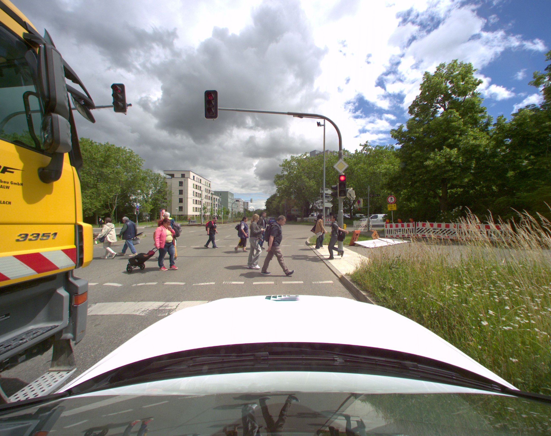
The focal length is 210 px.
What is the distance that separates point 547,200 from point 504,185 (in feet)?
8.12

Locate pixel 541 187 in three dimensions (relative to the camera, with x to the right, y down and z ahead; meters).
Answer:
(12.76, -1.41, 10.04)

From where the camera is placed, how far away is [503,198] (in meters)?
11.1

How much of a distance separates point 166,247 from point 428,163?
47.4ft

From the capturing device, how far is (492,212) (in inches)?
481

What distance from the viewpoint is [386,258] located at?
443 centimetres

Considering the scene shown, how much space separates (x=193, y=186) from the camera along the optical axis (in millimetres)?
76433

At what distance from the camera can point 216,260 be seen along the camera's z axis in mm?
7333

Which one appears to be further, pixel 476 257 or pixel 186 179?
pixel 186 179

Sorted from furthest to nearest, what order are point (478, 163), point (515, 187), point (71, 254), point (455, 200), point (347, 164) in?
point (455, 200) > point (478, 163) > point (515, 187) > point (347, 164) > point (71, 254)

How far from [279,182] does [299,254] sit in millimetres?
33812

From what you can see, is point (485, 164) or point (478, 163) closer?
point (485, 164)

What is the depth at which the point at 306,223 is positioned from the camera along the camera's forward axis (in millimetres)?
41461

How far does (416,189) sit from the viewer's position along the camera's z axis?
62.3ft

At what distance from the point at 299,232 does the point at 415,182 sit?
34.4 ft

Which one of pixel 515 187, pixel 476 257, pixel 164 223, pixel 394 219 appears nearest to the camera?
pixel 476 257

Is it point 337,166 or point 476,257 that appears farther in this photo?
point 337,166

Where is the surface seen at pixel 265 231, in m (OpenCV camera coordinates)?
(-0.36, 0.39, 5.52)

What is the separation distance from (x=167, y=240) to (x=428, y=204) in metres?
20.4

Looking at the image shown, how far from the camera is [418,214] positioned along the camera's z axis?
16.9 metres

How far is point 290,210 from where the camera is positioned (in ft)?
195

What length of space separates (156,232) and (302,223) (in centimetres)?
3526

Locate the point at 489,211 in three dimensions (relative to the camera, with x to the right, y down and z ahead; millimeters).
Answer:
(12568, -329, 12363)
